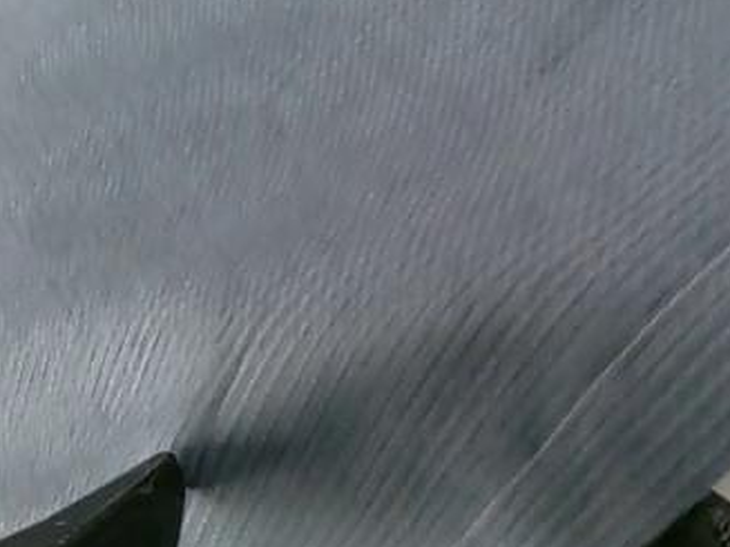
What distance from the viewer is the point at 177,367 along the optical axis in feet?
0.488

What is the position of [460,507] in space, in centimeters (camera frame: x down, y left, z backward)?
(3.4, -1.4, -12.6)

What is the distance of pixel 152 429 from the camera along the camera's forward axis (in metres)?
0.148

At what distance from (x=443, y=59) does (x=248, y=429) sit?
0.076 metres

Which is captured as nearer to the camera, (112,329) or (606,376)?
(606,376)

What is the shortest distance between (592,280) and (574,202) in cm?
1.5

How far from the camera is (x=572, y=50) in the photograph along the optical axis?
0.153 metres

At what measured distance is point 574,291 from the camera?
0.123 m

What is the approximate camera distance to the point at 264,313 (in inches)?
5.66

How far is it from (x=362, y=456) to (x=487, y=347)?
1.01 inches

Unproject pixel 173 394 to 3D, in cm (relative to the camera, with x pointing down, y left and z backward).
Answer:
(2.0, 3.1, -14.8)

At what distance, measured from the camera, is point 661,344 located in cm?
11.4

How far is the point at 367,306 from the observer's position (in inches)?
5.38

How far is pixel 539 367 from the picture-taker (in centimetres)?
12.3

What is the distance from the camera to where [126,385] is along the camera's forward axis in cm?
15.4

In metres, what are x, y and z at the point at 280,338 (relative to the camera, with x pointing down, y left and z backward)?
(0.010, 0.013, -0.140)

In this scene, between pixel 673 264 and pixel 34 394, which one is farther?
pixel 34 394

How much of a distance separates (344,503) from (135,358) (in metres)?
0.047

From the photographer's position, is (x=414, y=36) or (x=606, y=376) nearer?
(x=606, y=376)
